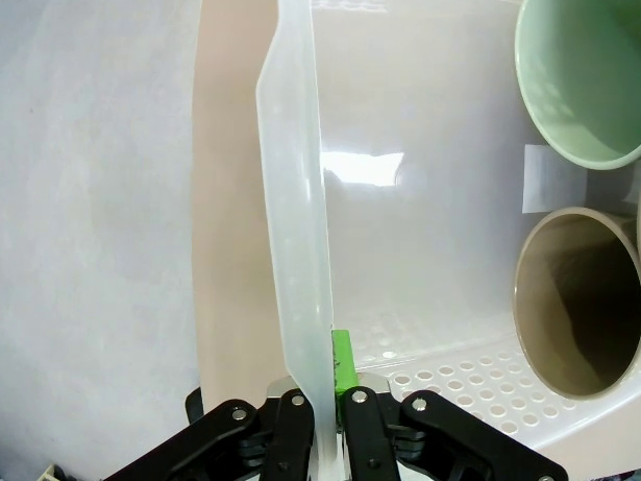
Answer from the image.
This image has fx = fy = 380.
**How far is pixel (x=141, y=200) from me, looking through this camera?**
113.7 cm

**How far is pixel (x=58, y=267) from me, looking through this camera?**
128.4 cm

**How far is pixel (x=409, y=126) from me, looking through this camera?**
21.6 cm

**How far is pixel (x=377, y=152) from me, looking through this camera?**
21.9 cm

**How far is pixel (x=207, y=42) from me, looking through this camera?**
21.2 cm

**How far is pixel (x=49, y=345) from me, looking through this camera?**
145.9 cm

